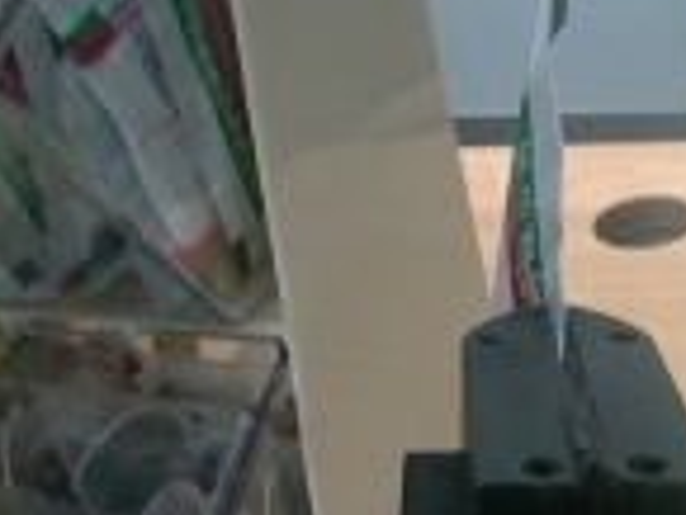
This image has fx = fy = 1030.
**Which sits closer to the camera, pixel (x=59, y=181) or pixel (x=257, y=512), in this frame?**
Looks like pixel (x=59, y=181).

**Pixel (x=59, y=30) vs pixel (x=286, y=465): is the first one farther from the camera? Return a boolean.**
False

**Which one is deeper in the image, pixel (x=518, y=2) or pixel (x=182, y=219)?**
The more distant is pixel (x=518, y=2).

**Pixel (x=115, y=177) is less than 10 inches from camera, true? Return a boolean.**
True

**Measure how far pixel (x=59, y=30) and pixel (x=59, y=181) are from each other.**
Roughly 1.0 inches.

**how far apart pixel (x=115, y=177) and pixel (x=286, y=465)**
About 3.2 inches, straight-line.

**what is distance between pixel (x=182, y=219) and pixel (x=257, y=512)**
Roughly 2.7 inches.

